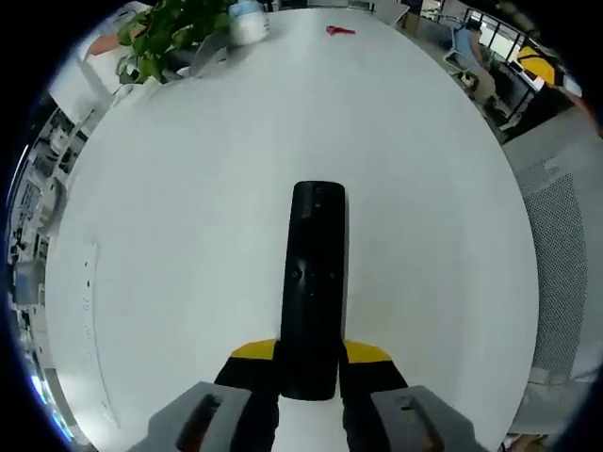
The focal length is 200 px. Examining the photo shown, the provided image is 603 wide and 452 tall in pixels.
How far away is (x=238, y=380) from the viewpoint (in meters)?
0.063

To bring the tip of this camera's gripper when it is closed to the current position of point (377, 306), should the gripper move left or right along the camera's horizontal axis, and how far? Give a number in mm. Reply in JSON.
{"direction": "right", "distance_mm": 48}

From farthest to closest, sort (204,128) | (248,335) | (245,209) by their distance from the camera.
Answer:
(204,128)
(245,209)
(248,335)

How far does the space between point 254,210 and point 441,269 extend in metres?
0.158

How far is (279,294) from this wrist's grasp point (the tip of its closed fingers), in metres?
0.027

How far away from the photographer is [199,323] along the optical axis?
0.130 metres

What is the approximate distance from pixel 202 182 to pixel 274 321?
0.142 metres

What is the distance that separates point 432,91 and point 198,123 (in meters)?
0.346

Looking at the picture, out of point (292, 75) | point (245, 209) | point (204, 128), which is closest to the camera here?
point (245, 209)

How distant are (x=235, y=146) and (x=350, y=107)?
5.24 inches

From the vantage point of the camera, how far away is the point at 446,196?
0.151 meters

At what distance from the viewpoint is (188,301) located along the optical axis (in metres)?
0.135

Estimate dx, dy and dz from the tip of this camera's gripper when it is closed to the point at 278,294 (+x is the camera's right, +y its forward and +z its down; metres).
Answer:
(-0.021, 0.011, -0.014)

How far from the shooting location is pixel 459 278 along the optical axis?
13.1cm

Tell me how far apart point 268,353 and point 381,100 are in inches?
10.74

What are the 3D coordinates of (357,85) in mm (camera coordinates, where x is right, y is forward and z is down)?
(60, 198, -208)

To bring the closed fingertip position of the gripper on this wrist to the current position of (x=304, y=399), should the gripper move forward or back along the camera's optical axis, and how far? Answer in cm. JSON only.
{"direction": "back", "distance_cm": 3.2}

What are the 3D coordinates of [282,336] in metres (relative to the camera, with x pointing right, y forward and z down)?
(-0.018, 0.107, 0.056)

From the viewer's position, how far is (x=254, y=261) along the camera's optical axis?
0.466 ft

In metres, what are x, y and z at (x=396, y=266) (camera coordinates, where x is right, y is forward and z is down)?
(0.062, 0.137, 0.018)

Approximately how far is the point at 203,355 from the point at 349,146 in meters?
0.221

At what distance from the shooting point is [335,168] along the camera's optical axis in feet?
0.527

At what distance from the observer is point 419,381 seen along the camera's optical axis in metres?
0.111

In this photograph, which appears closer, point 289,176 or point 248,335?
point 248,335

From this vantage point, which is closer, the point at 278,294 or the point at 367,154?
the point at 278,294

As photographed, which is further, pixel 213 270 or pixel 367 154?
pixel 367 154

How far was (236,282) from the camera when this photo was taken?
13.8cm
